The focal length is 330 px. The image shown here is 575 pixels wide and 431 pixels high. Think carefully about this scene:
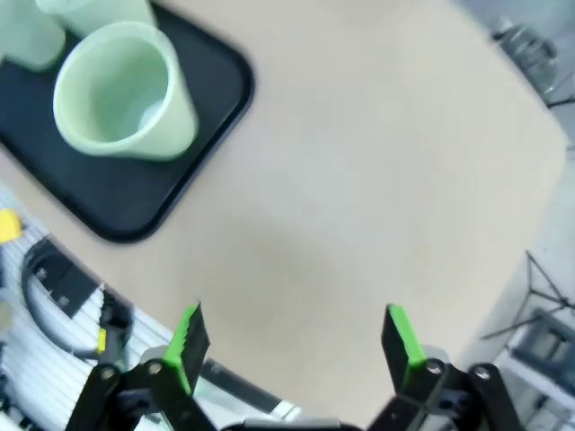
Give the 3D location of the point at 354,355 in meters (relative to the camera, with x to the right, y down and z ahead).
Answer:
(0.081, 0.161, 0.381)

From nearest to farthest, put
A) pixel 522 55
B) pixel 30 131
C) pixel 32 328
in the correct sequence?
pixel 30 131 → pixel 32 328 → pixel 522 55

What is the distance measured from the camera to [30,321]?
46.0 cm

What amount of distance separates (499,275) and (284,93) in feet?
1.256

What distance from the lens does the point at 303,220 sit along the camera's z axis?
0.354 meters

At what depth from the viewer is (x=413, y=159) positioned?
0.363 m

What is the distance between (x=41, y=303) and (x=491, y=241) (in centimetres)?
74.0

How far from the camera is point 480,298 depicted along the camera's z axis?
1.311 feet

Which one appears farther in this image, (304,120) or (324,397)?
(324,397)

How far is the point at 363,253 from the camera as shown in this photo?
1.203 feet

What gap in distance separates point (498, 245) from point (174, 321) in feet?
1.427

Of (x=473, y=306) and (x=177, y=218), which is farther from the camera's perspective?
(x=473, y=306)

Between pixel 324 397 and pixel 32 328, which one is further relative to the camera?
pixel 32 328

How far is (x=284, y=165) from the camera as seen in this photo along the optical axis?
0.345 meters

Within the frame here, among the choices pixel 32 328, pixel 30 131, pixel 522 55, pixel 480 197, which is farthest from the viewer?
pixel 522 55

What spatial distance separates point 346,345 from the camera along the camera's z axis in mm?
378

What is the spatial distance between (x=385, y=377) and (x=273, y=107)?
0.366 m

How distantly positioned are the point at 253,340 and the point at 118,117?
0.283 m

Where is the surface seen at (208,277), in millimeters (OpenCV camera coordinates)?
(-89, 56, 347)

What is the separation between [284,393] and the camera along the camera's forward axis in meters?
0.374

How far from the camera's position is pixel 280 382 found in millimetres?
372

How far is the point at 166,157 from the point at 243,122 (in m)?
0.089

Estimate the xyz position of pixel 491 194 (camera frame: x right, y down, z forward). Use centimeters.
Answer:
(27.4, -4.3, 38.4)
